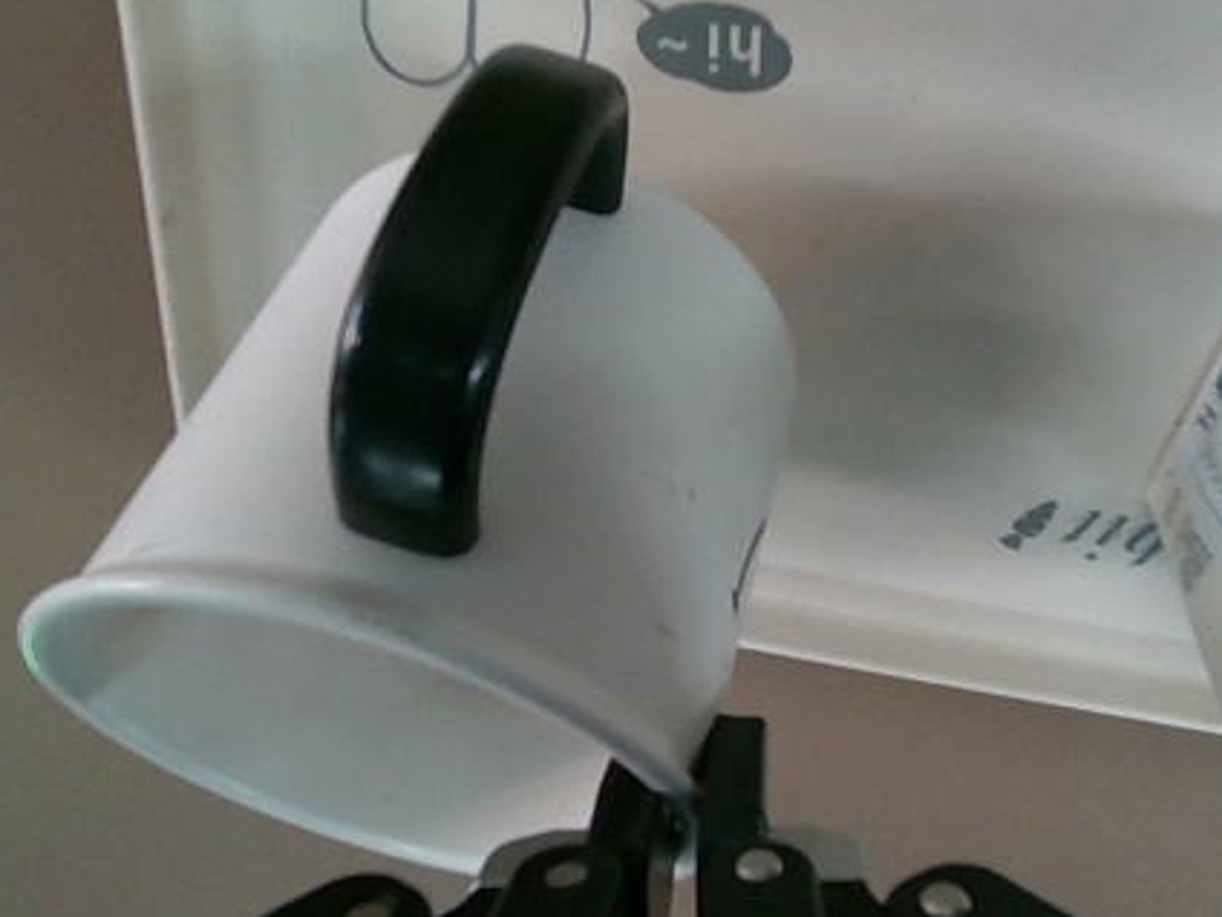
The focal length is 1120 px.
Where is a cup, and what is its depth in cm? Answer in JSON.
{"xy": [453, 555], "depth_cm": 12.3}
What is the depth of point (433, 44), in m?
0.20
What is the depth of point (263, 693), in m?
0.18
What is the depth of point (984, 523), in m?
0.26
